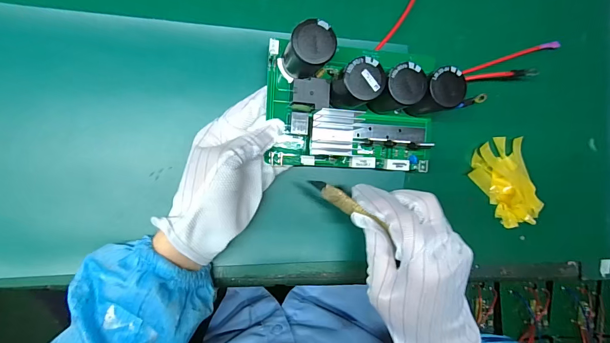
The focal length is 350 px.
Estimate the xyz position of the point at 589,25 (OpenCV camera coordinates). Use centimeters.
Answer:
(32.1, -16.5, 39.4)

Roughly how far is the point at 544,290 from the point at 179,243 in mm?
787

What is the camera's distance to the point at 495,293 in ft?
2.323

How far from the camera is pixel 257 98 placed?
0.986 ft

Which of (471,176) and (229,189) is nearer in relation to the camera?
(229,189)

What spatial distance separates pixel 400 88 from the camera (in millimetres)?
275

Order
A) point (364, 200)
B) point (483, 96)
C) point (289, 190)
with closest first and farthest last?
point (364, 200) < point (289, 190) < point (483, 96)

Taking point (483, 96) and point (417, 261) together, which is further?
point (483, 96)

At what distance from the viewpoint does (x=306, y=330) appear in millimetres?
390

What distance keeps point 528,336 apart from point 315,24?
776 millimetres

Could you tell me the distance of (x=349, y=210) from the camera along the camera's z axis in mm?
288

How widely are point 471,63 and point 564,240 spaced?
0.724 feet

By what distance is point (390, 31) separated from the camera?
0.347 meters

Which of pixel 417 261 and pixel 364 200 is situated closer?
pixel 417 261

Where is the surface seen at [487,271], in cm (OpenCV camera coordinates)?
(19.9, 10.9, 38.1)

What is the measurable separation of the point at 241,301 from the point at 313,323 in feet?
0.376

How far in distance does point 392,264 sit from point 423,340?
0.062 metres

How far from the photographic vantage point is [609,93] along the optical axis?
39.9cm

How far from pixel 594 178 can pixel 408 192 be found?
26.6 cm

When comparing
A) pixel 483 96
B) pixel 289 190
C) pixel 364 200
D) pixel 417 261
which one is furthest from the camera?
pixel 483 96

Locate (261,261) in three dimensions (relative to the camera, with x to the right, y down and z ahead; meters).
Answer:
(-0.040, 0.084, 0.325)

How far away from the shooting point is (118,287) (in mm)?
254

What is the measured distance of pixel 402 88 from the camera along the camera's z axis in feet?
0.903
